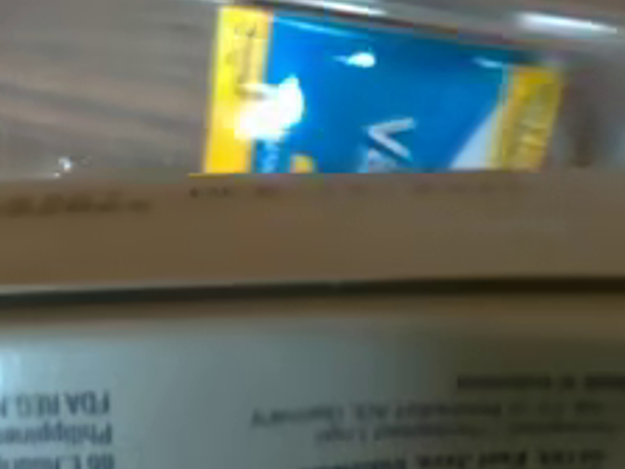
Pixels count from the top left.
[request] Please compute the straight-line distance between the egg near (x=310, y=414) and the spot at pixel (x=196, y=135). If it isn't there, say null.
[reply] null
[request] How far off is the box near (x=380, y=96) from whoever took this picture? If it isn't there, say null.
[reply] about 0.222 m
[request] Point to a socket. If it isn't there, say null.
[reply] null
